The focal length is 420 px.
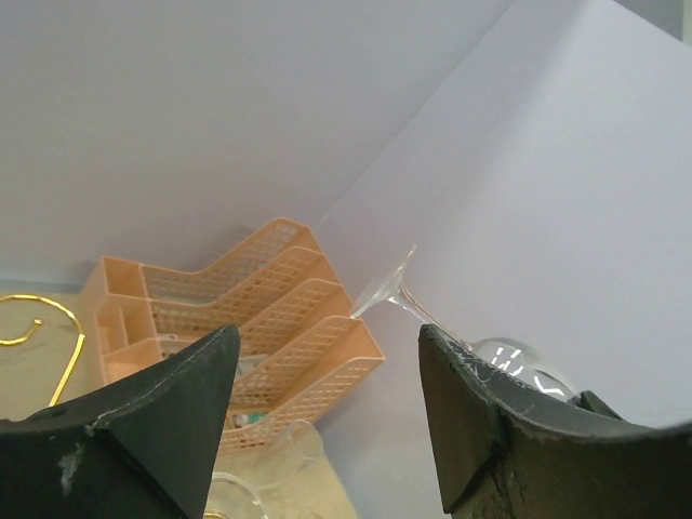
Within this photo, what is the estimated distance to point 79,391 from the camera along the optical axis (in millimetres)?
590

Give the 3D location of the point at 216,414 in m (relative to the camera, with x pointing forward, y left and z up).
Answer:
(0.121, 0.039, -0.044)

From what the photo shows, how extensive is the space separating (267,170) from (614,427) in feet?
2.494

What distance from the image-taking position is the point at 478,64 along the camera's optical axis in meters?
0.805

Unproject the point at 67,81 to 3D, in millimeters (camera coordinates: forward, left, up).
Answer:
(501, 342, 219)

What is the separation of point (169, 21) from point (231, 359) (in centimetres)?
52.9

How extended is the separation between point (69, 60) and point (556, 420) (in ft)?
2.007

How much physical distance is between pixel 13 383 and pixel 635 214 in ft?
2.986

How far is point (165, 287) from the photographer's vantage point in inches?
30.37

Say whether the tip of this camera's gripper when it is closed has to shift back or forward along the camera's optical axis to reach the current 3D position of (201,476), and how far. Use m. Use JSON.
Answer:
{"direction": "back", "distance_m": 0.039}

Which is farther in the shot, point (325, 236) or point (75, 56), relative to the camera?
point (325, 236)

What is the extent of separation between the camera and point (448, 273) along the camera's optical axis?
0.790m

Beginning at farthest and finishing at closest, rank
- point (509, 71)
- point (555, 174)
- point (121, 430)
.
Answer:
point (509, 71)
point (555, 174)
point (121, 430)

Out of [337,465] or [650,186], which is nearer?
[650,186]

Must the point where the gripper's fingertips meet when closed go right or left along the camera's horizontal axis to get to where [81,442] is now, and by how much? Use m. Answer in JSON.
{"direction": "left", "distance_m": 0.030}

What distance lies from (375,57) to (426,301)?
0.446 m

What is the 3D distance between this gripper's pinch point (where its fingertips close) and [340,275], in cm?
78.0

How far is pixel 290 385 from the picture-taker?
0.778 meters

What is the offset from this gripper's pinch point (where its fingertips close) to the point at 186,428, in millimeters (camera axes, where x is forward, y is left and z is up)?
(-51, 30, -14)

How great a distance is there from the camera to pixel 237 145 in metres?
0.698

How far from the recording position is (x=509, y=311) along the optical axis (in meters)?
0.722

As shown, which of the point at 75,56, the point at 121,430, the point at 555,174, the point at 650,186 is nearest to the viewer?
the point at 121,430

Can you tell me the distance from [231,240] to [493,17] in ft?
2.192

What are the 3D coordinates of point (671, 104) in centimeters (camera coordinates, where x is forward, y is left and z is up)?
(62.5, -48.2, 23.9)

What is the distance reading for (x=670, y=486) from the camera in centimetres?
4.0

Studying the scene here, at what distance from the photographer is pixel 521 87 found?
752 mm

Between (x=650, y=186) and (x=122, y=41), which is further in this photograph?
(x=650, y=186)
